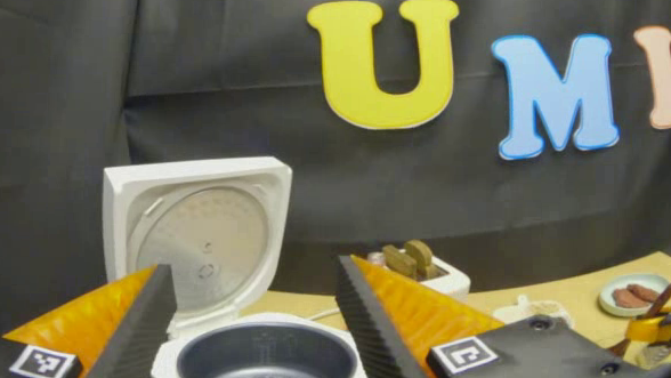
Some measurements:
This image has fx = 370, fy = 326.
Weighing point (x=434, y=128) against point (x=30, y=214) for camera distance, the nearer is point (x=30, y=214).
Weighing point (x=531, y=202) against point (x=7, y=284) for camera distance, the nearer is point (x=7, y=284).
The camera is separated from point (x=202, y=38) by 0.812 m.
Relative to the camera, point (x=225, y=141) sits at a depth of 0.829 m.
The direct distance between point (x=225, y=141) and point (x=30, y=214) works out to 0.496 m.
